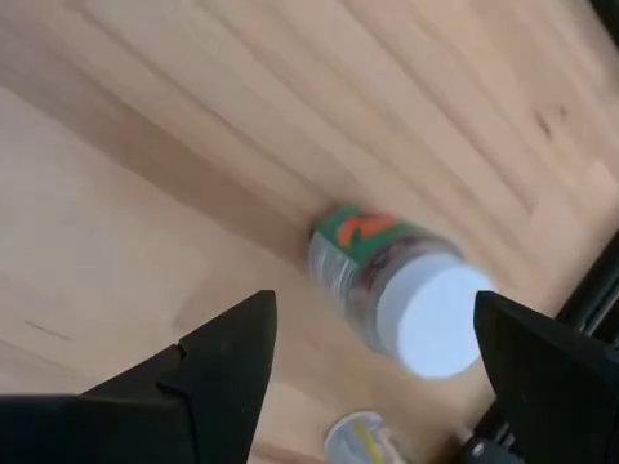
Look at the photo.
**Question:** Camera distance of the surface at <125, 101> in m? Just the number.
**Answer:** 0.221

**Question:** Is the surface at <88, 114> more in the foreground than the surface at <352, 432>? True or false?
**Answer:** true

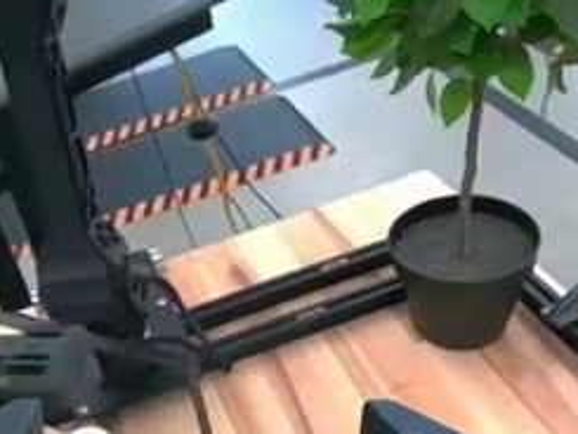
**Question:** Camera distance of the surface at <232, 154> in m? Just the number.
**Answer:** 2.665

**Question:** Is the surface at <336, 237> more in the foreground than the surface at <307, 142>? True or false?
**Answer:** true

